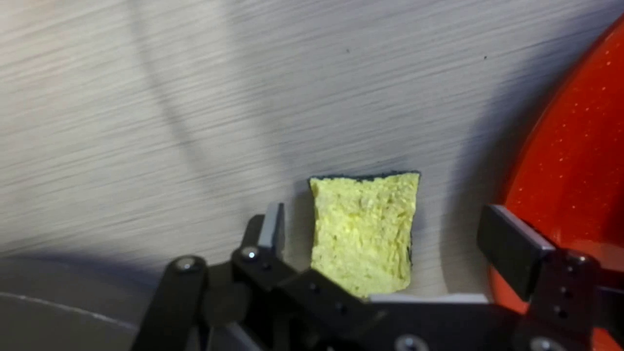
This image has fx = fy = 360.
**Question:** what depth is the counter at [365, 107] at
**Answer:** 17 centimetres.

**Question:** What distance is the spot at [511, 295] from the camera at?
**Answer:** 18 centimetres.

**Question:** Now find how far the spot at [577, 104] is from the counter at [365, 107].
**Answer:** 8 centimetres.

**Question:** So how far is the spot at [197, 322] from the spot at [511, 295]?
**Answer:** 16 centimetres.

**Question:** For this image, determine the depth of the spot at [82, 192].
**Answer:** 18 centimetres.

**Question:** Which is nearer in depth, the spot at [469, 263] or the spot at [44, 120]?
**Answer:** The spot at [44, 120].

**Question:** How far into the scene is the spot at [577, 104], counting from the camera?
**Answer:** 14 centimetres.

**Question:** Is the spot at [197, 322] in front of the spot at [470, 276], as seen from the camera?
**Answer:** Yep.

